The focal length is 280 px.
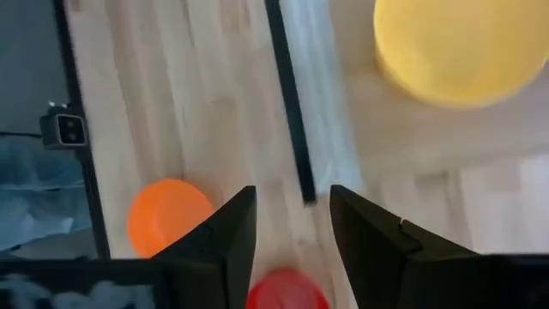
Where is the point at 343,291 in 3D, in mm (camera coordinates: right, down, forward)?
(97, 187, 382)

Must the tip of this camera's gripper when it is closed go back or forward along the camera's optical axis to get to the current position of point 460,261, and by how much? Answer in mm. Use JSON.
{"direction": "back", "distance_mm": 63}

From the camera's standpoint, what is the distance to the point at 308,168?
0.242 meters

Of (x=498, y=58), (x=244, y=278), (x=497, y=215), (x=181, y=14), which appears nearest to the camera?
(x=244, y=278)

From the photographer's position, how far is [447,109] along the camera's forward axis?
233 mm

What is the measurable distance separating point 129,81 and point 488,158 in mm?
446

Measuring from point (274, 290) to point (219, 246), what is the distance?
0.371 m

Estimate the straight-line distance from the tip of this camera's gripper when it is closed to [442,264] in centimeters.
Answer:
6.2

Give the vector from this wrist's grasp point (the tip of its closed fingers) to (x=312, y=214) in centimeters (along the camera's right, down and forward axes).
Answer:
(4.4, 6.3, 27.8)

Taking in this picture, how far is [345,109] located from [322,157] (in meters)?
0.046

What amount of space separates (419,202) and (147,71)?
1.395 feet

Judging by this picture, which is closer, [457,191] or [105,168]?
[457,191]

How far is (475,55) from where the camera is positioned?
0.232 meters

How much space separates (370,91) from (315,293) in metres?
0.289

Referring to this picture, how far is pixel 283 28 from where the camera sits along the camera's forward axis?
244 millimetres

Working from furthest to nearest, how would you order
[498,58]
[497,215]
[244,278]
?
[497,215]
[498,58]
[244,278]

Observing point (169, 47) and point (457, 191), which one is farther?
point (169, 47)

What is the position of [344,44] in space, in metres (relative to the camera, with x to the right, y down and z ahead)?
(0.062, -0.096, 0.241)

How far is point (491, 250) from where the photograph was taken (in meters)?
0.362

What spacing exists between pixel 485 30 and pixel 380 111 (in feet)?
0.356

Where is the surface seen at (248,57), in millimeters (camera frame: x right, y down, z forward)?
(-35, -139, 397)

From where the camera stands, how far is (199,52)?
403 millimetres

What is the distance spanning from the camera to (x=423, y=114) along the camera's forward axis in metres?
0.235

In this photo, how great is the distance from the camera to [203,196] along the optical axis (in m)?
0.399

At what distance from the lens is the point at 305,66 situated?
0.244 m

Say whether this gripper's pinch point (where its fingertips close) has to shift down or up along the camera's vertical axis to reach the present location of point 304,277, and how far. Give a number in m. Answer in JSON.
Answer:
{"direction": "down", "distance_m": 0.152}
